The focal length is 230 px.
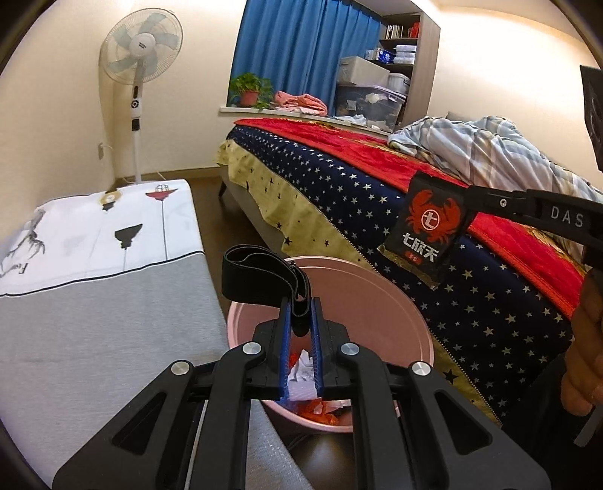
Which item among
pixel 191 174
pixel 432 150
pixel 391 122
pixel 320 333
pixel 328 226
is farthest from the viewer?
pixel 391 122

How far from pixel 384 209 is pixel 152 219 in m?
0.38

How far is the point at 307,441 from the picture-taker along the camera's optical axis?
0.33 m

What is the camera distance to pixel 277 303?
0.13 meters

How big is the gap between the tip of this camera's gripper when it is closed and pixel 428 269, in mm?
110

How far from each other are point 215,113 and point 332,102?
146.6 centimetres

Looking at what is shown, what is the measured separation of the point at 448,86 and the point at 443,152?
226.6cm

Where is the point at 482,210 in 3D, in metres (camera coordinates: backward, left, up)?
(-0.126, -0.128, 0.025)

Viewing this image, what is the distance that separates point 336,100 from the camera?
2.22 meters

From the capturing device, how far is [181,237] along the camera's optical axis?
31.9cm

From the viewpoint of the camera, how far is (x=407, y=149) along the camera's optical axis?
0.78 m

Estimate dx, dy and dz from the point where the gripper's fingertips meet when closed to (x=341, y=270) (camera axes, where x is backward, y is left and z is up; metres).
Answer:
(-0.220, -0.061, -0.002)

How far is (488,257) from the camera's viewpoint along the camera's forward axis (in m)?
0.20

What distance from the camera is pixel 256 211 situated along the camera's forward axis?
74.4cm

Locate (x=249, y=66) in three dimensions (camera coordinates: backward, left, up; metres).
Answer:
(-1.616, 0.476, 1.632)

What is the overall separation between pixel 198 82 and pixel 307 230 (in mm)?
1323

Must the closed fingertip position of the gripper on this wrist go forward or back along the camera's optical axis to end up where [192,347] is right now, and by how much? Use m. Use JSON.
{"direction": "forward", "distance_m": 0.056}

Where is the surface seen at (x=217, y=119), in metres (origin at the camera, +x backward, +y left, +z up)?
(-1.300, 0.556, 0.834)

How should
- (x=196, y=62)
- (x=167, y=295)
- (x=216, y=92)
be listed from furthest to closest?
(x=216, y=92), (x=196, y=62), (x=167, y=295)

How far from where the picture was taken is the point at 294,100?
1.56 meters

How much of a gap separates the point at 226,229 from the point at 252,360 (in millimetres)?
1038

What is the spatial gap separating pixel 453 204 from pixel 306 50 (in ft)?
8.19

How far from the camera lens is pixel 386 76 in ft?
6.37

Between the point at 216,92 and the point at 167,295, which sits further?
the point at 216,92

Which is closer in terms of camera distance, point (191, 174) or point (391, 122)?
point (191, 174)

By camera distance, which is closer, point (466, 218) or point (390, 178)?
point (466, 218)

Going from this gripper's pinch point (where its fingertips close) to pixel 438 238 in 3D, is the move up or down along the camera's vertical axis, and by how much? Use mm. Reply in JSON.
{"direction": "up", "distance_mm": 40}
